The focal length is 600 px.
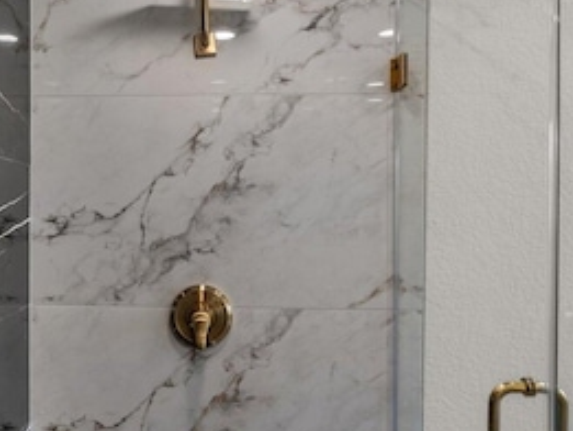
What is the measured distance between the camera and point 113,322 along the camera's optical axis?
1387mm

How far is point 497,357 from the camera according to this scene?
1.16 metres

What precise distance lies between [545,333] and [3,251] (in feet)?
3.27

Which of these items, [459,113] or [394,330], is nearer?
[459,113]

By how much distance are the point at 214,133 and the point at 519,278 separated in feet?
2.32

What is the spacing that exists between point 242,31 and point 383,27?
1.06 ft

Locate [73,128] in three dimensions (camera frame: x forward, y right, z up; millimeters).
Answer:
(1371, -512, 206)

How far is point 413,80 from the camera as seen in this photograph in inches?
54.4

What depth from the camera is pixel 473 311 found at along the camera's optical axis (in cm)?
123

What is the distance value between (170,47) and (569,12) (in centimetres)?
82

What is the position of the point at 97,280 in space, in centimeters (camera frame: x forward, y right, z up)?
(138, -46, -16)

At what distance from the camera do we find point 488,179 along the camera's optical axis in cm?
117

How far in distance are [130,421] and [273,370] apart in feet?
1.19

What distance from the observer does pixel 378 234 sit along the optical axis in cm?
146

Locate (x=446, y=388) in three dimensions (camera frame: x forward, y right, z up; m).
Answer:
(1.32, 0.31, -0.36)

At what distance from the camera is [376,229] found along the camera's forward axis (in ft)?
4.79

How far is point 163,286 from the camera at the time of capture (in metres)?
1.40

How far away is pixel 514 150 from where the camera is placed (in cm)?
108

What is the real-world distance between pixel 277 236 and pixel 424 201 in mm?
329
